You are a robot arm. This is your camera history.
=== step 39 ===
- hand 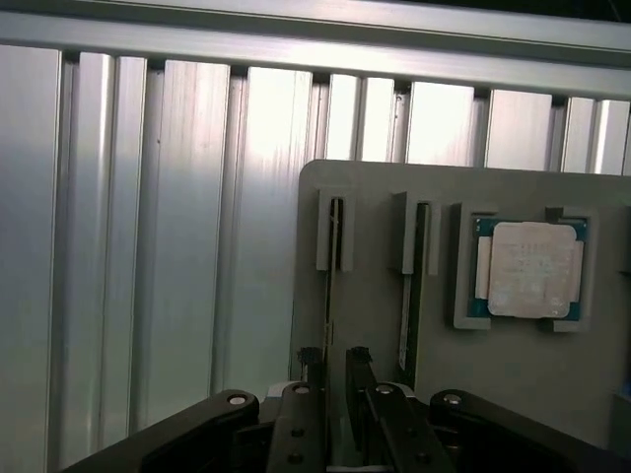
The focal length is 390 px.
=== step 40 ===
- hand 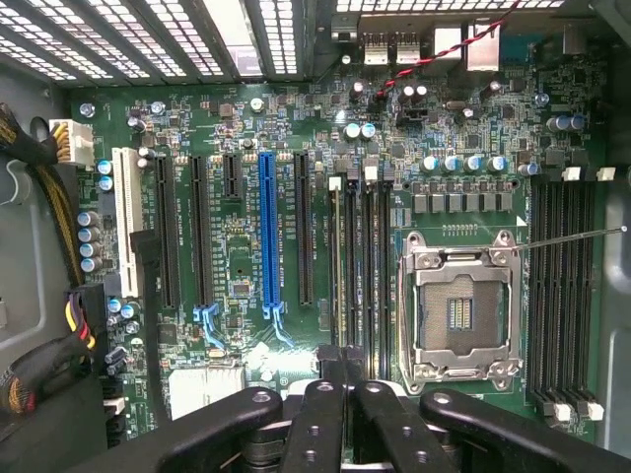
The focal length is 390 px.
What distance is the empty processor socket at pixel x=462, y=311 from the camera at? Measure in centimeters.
24.1cm
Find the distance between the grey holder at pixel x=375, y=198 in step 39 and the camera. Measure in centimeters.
18.4cm
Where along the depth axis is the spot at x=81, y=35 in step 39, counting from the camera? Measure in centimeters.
18.3cm
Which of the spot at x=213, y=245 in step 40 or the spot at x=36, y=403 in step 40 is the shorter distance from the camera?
the spot at x=36, y=403 in step 40
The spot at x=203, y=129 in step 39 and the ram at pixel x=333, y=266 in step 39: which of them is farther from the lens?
the spot at x=203, y=129 in step 39
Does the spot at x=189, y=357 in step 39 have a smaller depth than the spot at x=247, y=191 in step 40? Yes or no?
yes
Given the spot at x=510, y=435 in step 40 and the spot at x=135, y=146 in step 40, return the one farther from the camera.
the spot at x=135, y=146 in step 40
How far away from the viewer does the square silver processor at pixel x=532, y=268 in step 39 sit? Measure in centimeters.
17.2cm
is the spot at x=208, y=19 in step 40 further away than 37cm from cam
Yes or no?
no
